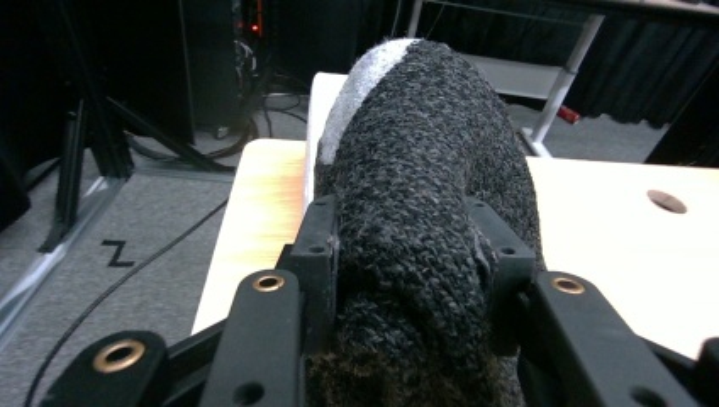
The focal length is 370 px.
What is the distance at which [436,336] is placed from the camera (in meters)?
0.075

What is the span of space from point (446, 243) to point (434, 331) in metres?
0.018

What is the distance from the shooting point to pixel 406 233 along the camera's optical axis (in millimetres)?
79

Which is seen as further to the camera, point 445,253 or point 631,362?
point 445,253

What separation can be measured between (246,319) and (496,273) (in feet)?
0.169

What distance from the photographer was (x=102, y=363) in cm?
5.7

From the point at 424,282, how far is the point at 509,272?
1.9 cm

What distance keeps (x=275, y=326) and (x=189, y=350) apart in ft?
0.063

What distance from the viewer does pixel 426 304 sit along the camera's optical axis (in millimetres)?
75

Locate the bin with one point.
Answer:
(326, 94)

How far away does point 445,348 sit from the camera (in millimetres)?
75

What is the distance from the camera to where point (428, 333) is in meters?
0.076

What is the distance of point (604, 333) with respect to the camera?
6.1cm

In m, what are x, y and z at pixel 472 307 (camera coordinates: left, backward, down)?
(-0.023, -0.076, 0.022)

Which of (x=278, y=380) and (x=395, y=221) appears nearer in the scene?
(x=278, y=380)

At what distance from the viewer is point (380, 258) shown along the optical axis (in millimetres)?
78

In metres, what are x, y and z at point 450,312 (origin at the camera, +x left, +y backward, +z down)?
(-0.018, -0.075, 0.022)

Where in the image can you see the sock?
(424, 160)
